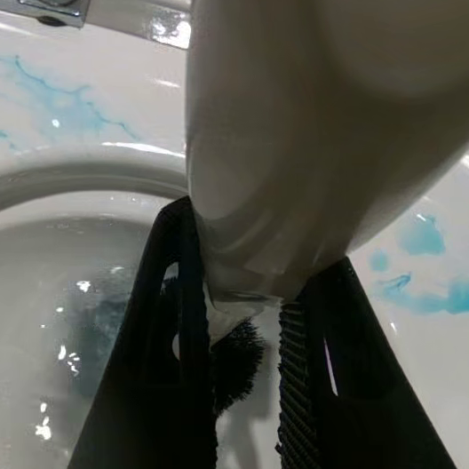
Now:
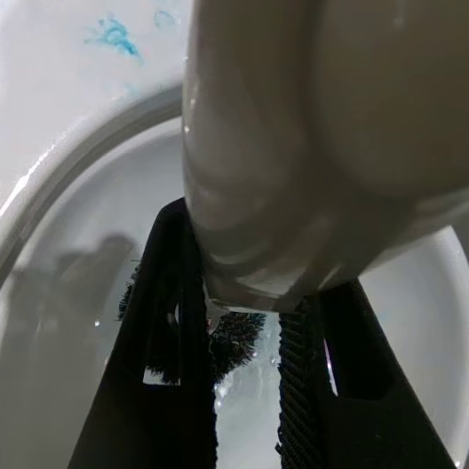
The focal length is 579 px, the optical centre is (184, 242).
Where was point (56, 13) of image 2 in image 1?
out of view
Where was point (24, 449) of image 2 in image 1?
out of view
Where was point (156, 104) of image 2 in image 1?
out of view
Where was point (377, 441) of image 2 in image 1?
on the gripper
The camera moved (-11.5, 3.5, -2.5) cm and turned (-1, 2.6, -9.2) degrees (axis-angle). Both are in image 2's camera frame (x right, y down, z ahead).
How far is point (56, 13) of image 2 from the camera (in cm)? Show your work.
Same point in image 1: out of view, so can't triangulate
Depth by eye ≈ 25.0 cm
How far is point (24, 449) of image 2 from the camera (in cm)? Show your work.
Same point in image 1: out of view, so can't triangulate
Depth by eye ≈ 33.9 cm
